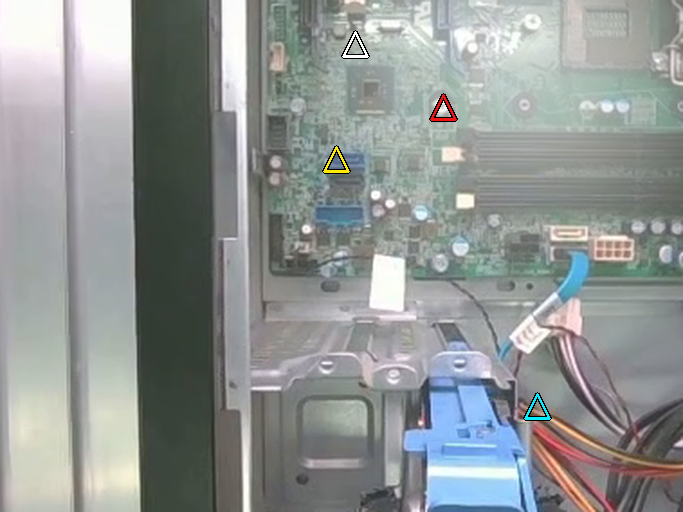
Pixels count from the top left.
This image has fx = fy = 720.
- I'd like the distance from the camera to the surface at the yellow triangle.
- About 32.8 centimetres
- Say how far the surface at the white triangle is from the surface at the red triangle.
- About 5.0 centimetres
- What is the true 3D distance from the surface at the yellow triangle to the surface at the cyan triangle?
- About 15.3 centimetres
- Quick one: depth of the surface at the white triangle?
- About 33.2 centimetres
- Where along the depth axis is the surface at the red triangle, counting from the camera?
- About 32.8 centimetres
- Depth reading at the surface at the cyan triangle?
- About 33.9 centimetres
